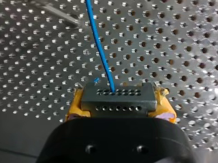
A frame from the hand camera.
**how about the grey connector @ x=117, y=101, is it farther than 20 centimeters from the camera**
No

**how about pixel x=177, y=20, is it farther than 20 centimeters from the camera**
Yes

**how about pixel x=214, y=69, is it farther than 20 centimeters from the camera**
Yes

